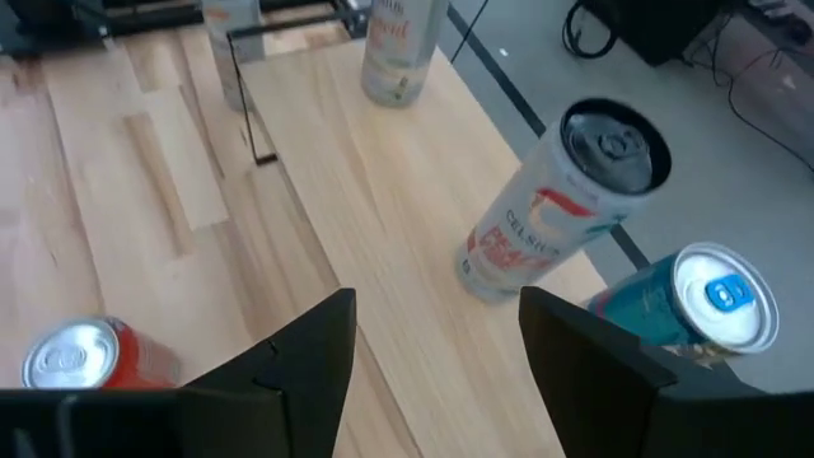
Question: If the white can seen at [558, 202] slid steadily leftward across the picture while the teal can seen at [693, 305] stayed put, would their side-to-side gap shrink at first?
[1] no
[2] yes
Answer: 1

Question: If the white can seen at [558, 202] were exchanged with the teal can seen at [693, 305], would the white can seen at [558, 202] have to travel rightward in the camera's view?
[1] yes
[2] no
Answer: 1

